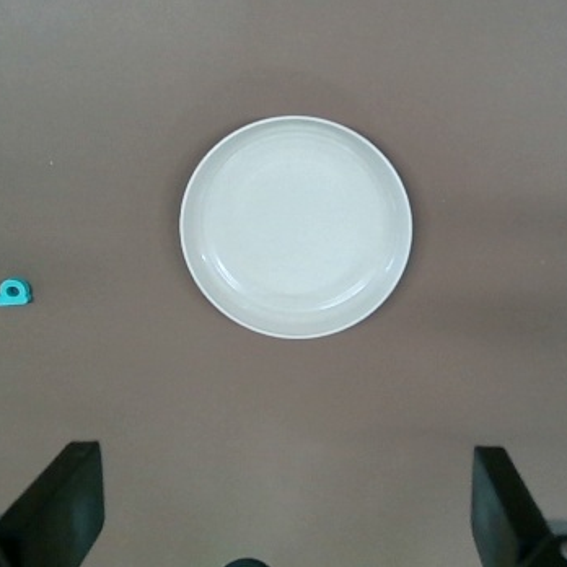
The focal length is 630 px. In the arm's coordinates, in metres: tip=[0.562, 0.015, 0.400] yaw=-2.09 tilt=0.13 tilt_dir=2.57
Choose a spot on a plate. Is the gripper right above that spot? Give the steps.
Plate: at (295, 207)
Going straight down, the gripper lands at: (320, 187)
Error right in the image ≈ -0.022 m
Error up in the image ≈ -0.017 m
Image right, in the arm's axes = (cos(yaw), sin(yaw)) = (cos(-2.09), sin(-2.09)) = (-0.496, -0.868)
Image up, in the arm's axes = (-sin(yaw), cos(yaw)) = (0.868, -0.496)
Move = error right × image right + error up × image up = -0.022 × (-0.496, -0.868) + (-0.017) × (0.868, -0.496) = (-0.004, 0.028) m
New position = tip + move = (0.562, 0.015) + (-0.004, 0.028) = (0.558, 0.043) m
Length of the move = √((-0.004)² + 0.028²) = 0.028 m
Lined up (within 0.02 m)? 0.028 ≥ 0.02, so no
